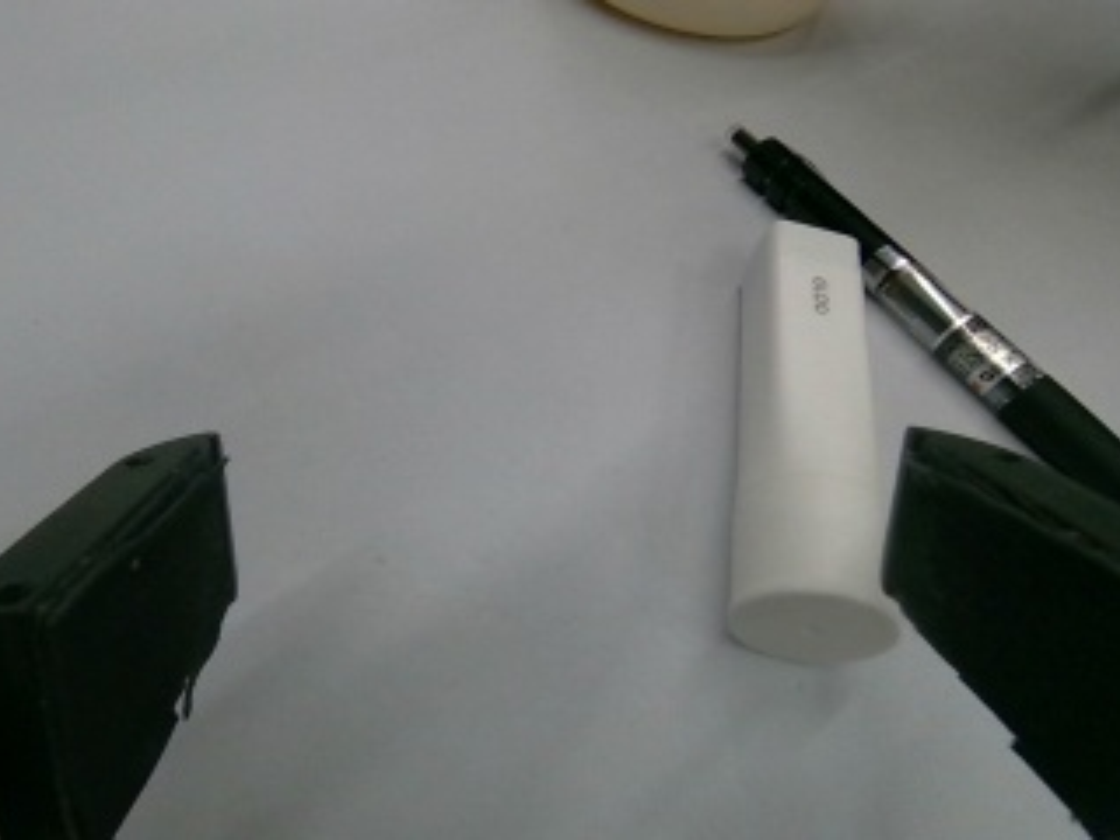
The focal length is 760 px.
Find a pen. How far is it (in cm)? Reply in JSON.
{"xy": [1055, 425], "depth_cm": 15.4}
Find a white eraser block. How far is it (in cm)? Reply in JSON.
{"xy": [810, 614], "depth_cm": 11.4}
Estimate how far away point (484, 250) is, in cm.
17.4
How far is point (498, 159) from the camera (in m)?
0.193
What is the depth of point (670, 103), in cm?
21.7
